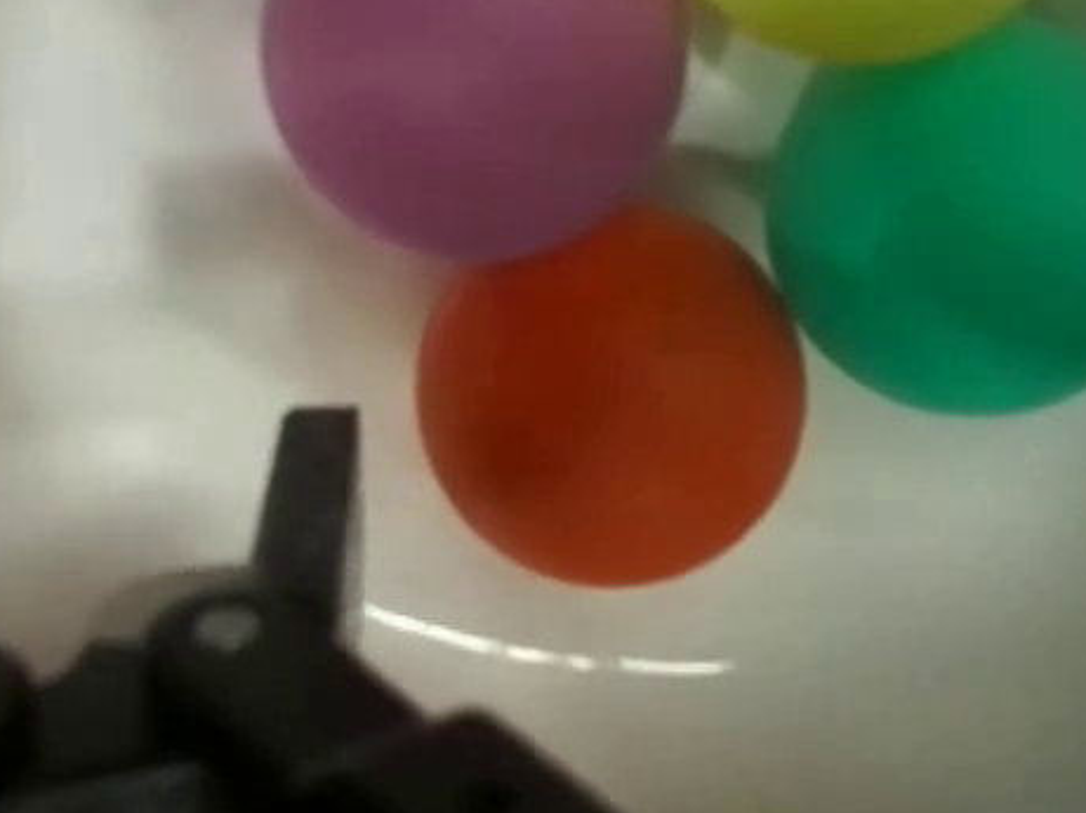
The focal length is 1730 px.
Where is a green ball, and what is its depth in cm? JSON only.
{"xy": [981, 210], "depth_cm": 16.4}
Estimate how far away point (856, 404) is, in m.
0.209
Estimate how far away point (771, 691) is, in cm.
21.1
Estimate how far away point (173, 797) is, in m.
0.113
